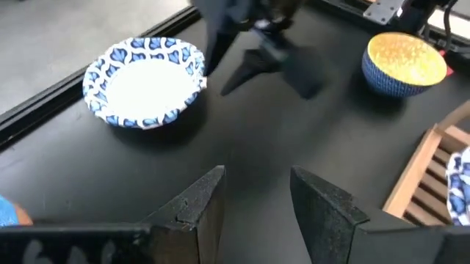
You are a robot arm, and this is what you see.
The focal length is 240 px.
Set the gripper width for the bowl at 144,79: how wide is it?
Approx. 17.9 cm.
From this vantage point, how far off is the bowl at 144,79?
Approx. 39.9 cm.
